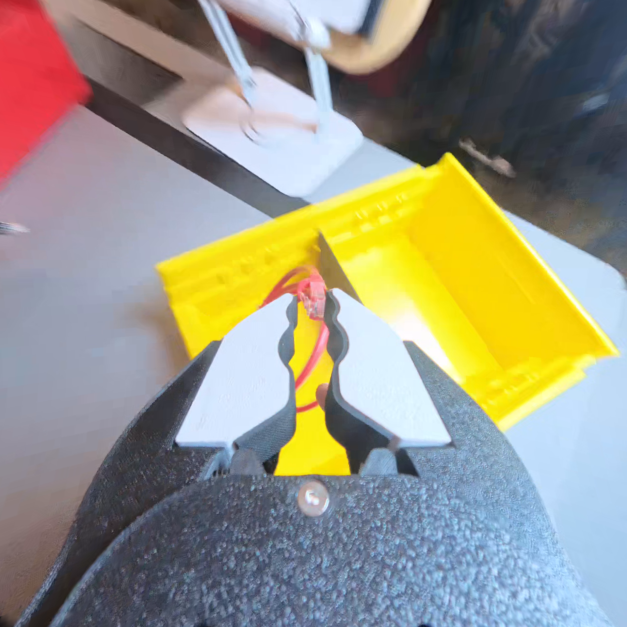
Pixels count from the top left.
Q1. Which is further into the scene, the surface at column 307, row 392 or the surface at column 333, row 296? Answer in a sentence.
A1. Of the pair the surface at column 307, row 392 and the surface at column 333, row 296, the one farther out is the surface at column 307, row 392.

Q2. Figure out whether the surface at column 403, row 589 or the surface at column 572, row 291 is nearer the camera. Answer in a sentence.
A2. Of the surface at column 572, row 291 and the surface at column 403, row 589, the camera is closer to the surface at column 403, row 589.

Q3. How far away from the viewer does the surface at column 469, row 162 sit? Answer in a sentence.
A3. Measured from the camera, the surface at column 469, row 162 is 132 cm away.

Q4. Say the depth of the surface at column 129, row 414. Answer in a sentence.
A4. The camera depth at the surface at column 129, row 414 is 26 cm.

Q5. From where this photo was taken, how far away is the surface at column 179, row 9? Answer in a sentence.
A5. Seen from the camera, the surface at column 179, row 9 lies at a depth of 169 cm.

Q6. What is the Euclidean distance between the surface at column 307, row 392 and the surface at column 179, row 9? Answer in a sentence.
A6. From the surface at column 307, row 392 to the surface at column 179, row 9 it is 262 cm.

